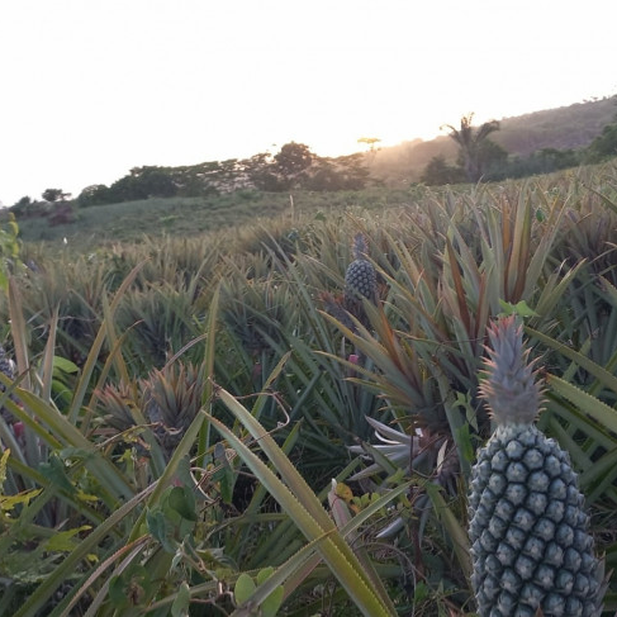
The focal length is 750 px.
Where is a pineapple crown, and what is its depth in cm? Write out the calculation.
Location: (509, 375)
Edge pixels: (502, 317), (516, 423)
Apparent size = √((516 − 502)² + (423 − 317)²) = 107 px
True size ≈ 14.0 cm
Depth = focal length × true size / apparent size = 750 × 14.0 / 107 = 98.1 cm
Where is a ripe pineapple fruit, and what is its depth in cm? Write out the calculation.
Location: (360, 276)
Edge pixels: (357, 314), (362, 235)
Apparent size = √((362 − 357)² + (314 − 235)²) = 79 px
True size ≈ 23.1 cm
Depth = focal length × true size / apparent size = 750 × 23.1 / 79 = 219.3 cm
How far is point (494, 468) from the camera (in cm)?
98.4
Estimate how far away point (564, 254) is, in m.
1.875
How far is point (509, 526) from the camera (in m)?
0.986
